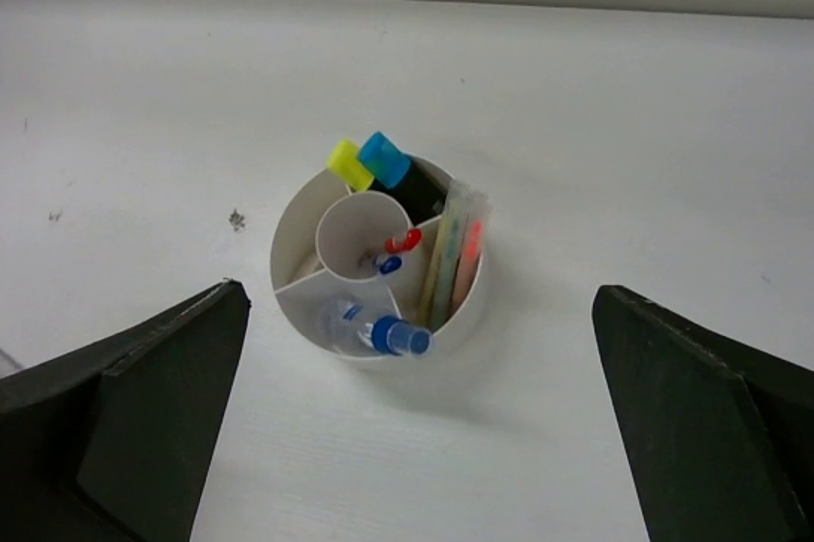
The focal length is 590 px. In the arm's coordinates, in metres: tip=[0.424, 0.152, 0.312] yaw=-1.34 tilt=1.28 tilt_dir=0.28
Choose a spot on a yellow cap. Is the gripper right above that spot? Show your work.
Yellow cap: pixel (347, 167)
Going straight down, the gripper lands at: (498, 414)
Offset right in the picture ~ -0.088 m
Offset up in the picture ~ 0.155 m
Picture right, in the arm's axes = (cos(yaw), sin(yaw)) = (cos(-1.34), sin(-1.34)) = (0.229, -0.973)
Picture up, in the arm's axes = (-sin(yaw), cos(yaw)) = (0.973, 0.229)
Move = offset right * picture right + offset up * picture up = -0.088 * (0.229, -0.973) + 0.155 * (0.973, 0.229) = (0.131, 0.121) m
Goal = tip + move = (0.424, 0.152) + (0.131, 0.121) = (0.555, 0.273) m
Length of the move = sqrt(0.131**2 + 0.121**2) = 0.178 m
Lined up (within 0.02 m)? 0.178 >= 0.02, so no
